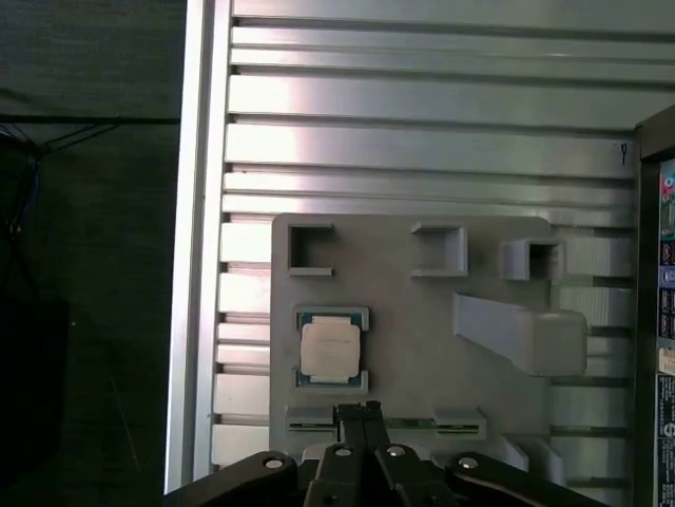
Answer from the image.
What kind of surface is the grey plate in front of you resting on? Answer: A grooved metal tabletop
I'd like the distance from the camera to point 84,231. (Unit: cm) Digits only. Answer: 118.5
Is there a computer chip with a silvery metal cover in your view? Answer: Yes, there is a chip with a silvery metal cover in a holder.
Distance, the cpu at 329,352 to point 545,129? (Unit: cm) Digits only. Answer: 24.8
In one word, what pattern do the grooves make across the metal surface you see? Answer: Stripes
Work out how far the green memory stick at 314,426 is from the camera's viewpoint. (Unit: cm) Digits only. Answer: 30.2
